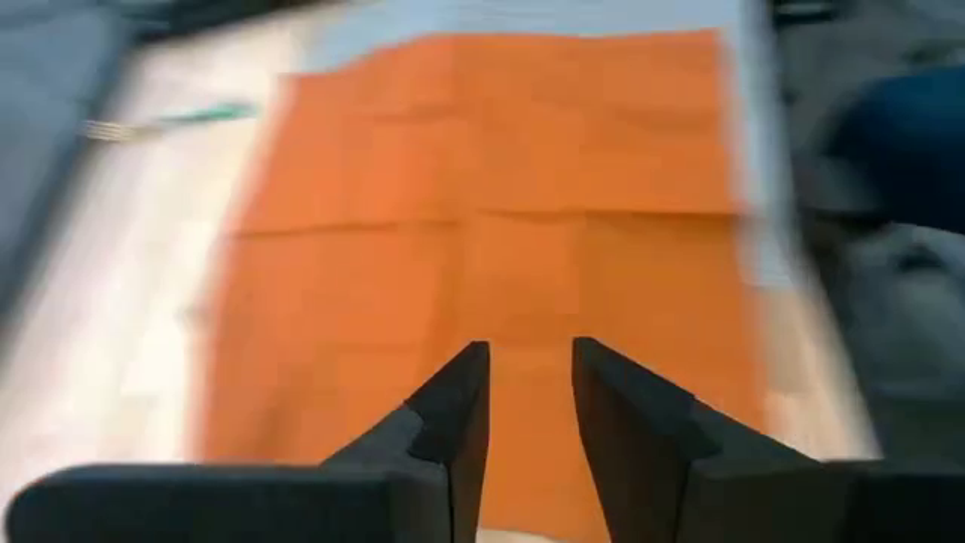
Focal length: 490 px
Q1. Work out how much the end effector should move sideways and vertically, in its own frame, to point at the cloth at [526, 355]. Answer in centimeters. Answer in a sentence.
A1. The gripper should go 1.8 cm to the right and 11.9 cm down.

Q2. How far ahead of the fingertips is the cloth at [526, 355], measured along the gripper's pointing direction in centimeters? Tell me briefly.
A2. 21.8 cm in the pointing direction.

